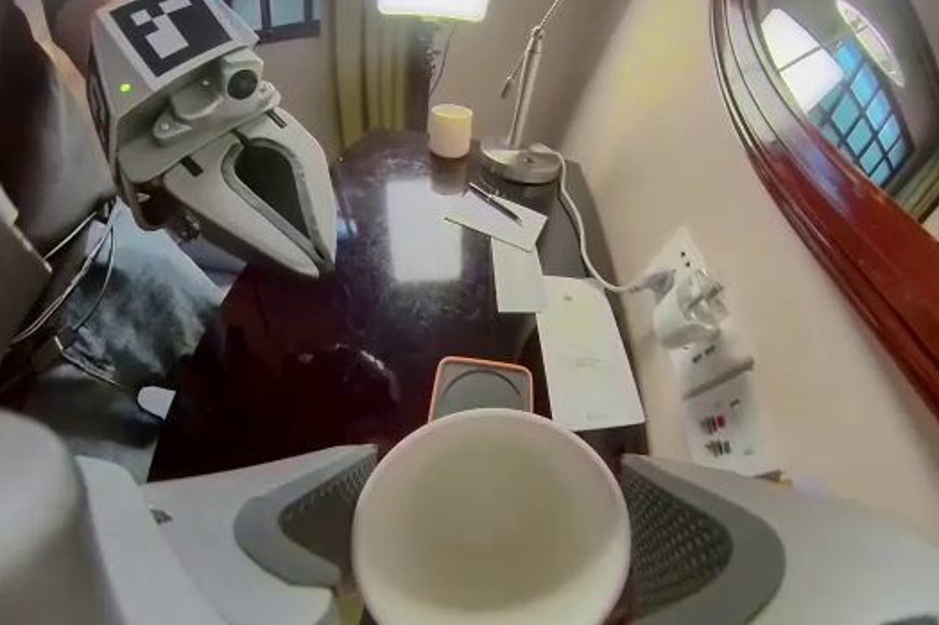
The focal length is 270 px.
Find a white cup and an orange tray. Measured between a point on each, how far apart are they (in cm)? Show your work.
White cup: pixel (490, 536), depth ≈ 9.0 cm
Orange tray: pixel (482, 385), depth ≈ 25.8 cm
Gap across the image ≈ 2.2 cm
Depth gap = 25.8 − 9.0 = 16.8 cm
Straight-line distance = √(gap across the image² + depth gap²) = √(2.2² + 16.8²) = 16.9 cm
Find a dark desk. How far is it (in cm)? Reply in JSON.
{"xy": [332, 301], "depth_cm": 29.5}
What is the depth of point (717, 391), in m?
0.21
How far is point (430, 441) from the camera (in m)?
0.09
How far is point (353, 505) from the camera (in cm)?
8.0
